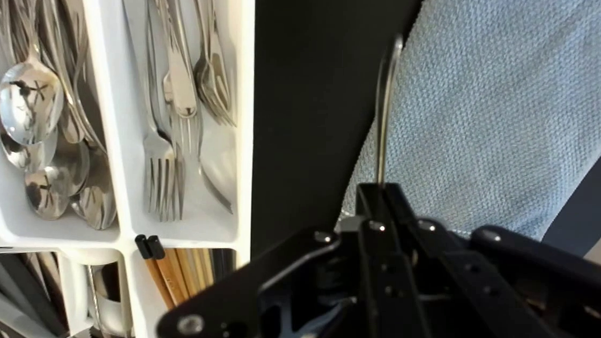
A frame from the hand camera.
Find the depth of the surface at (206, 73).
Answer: 29.7 cm
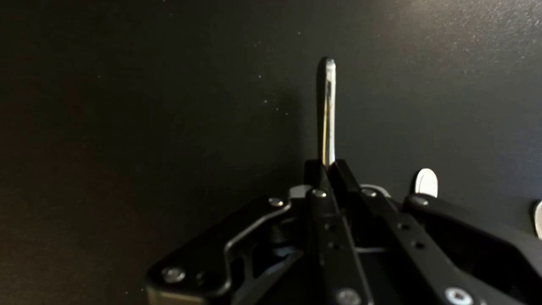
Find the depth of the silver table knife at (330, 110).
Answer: 16.9 cm
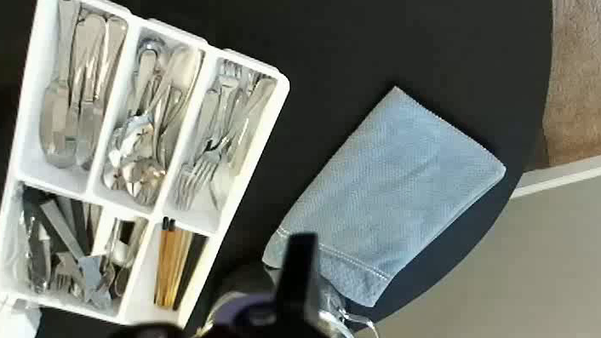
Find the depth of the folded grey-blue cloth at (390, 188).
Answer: 89.2 cm
